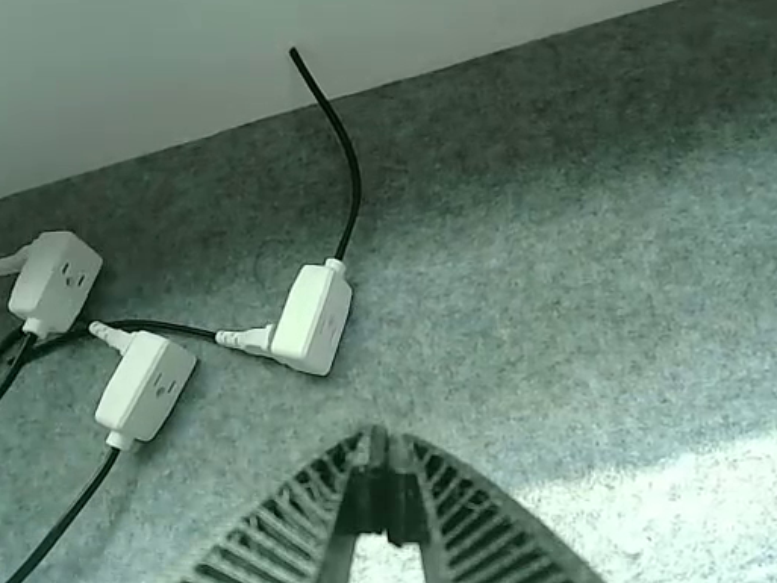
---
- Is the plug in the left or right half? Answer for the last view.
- left
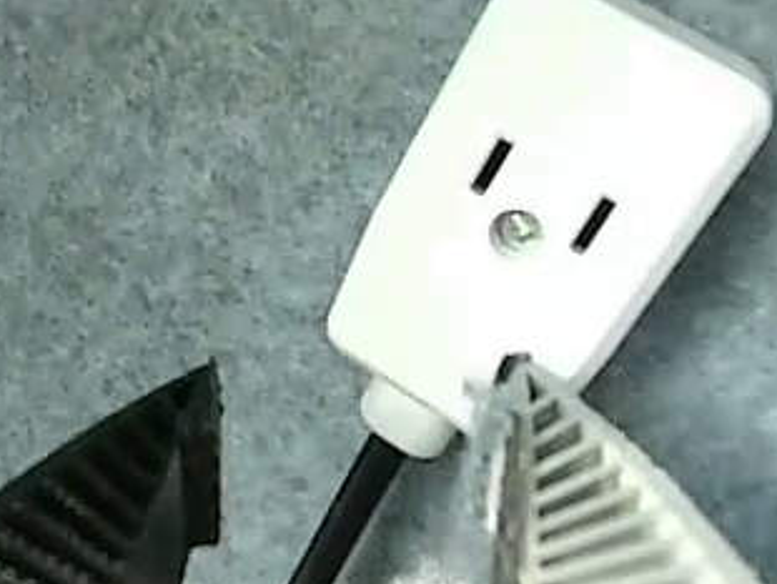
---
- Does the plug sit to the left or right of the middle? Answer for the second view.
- right
